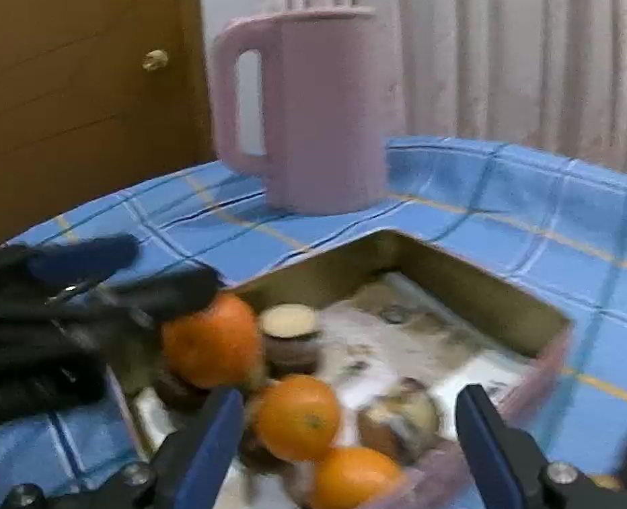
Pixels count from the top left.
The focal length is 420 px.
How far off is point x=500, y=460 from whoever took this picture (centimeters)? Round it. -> It's roughly 8 cm from the lens.
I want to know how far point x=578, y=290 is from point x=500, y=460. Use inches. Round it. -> Roughly 10 in in a straight line.
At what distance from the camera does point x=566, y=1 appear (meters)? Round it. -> Depth: 0.93 m.
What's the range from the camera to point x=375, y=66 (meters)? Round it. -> The camera is 0.39 m from point x=375, y=66.
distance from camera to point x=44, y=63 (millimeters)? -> About 799 mm from the camera.
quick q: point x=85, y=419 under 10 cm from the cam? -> No
